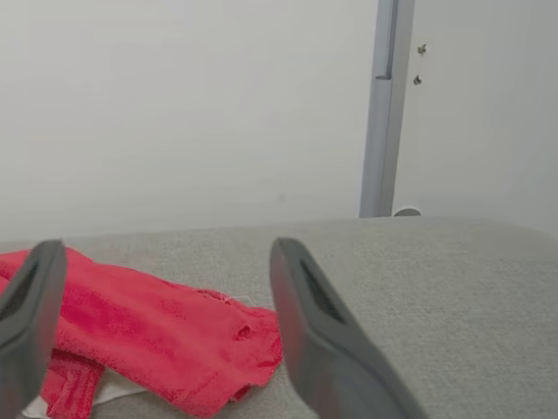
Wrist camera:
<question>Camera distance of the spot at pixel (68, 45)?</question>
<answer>The spot at pixel (68, 45) sits about 52.7 centimetres away.</answer>
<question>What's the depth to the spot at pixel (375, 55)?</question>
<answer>Approximately 63.0 centimetres.</answer>
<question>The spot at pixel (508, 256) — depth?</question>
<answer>The depth is 47.0 centimetres.</answer>
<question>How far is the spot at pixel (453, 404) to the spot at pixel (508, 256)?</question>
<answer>Roughly 19.7 centimetres in a straight line.</answer>
